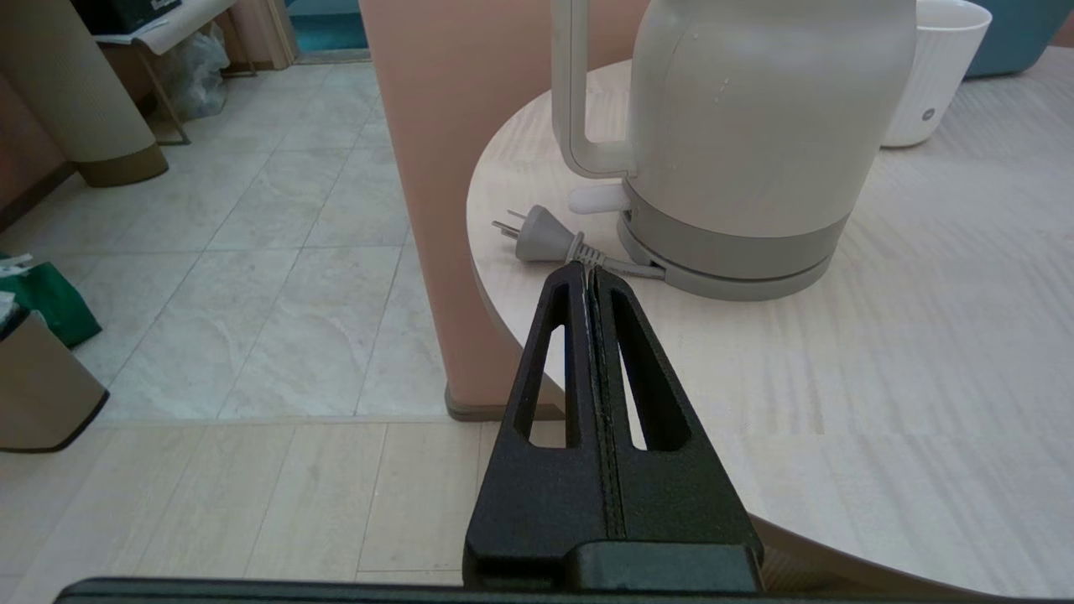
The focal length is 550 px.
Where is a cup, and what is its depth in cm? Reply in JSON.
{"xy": [930, 89], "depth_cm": 42.5}
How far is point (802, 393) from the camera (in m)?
0.281
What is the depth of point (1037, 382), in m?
0.281
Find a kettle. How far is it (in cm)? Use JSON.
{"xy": [769, 76], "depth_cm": 24.7}
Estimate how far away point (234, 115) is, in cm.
216.9
